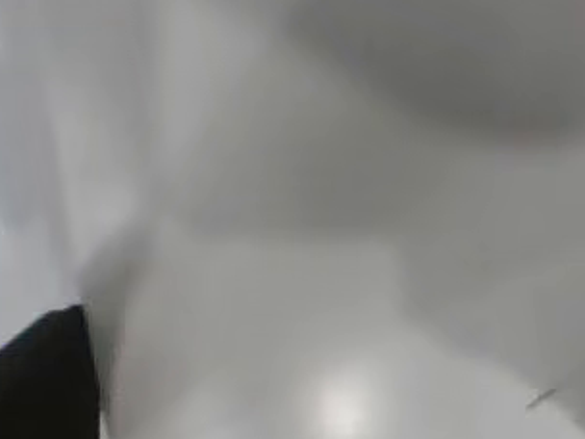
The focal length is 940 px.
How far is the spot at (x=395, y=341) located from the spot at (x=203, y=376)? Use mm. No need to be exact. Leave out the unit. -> 24
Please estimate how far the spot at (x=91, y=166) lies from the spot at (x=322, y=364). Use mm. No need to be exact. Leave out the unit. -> 35
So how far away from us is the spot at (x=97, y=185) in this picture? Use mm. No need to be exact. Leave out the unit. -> 109
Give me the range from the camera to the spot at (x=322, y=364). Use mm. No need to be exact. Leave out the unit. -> 113
